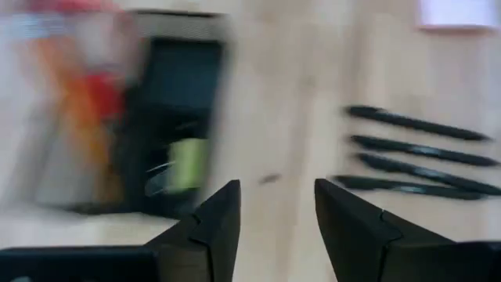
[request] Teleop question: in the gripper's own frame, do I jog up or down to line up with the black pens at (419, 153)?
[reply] You'd move down.
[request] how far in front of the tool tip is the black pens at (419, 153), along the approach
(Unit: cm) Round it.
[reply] Around 14 centimeters to go.
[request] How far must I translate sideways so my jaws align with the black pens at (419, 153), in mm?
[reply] My estimate is 160 millimeters to the right.
